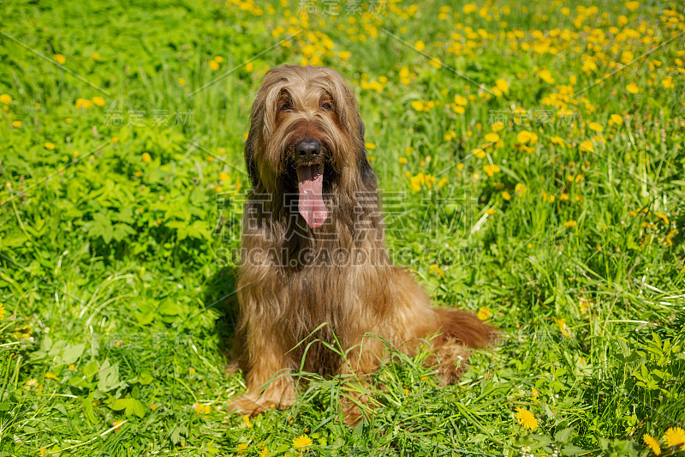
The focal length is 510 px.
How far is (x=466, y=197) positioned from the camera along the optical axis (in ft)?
14.2

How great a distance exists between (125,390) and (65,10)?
5.51 metres

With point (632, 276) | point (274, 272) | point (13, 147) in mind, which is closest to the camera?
point (274, 272)

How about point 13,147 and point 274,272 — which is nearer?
point 274,272

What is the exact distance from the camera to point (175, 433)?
9.25 ft

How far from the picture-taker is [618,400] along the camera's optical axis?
8.46 ft

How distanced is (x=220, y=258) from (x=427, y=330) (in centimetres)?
174

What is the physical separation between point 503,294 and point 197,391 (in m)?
2.30

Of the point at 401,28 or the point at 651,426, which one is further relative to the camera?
the point at 401,28

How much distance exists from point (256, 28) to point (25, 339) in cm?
461

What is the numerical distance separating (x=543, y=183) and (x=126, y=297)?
3.38 meters

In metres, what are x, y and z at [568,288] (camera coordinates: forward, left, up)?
(3.65, -1.61, -0.43)

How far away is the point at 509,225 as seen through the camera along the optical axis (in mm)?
4129

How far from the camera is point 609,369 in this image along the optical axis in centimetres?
289

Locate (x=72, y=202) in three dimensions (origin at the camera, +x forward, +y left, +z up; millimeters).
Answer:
(3947, 2087, 198)

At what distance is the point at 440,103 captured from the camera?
505 centimetres

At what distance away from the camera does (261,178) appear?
2.84 m

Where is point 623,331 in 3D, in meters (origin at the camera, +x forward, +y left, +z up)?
(3.28, -1.80, -0.66)

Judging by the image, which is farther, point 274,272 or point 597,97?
point 597,97

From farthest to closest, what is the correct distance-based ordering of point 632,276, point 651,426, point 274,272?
point 632,276 > point 274,272 > point 651,426

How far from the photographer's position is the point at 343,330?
3.05 meters

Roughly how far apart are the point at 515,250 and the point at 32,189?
373 centimetres

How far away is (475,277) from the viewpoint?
397 centimetres
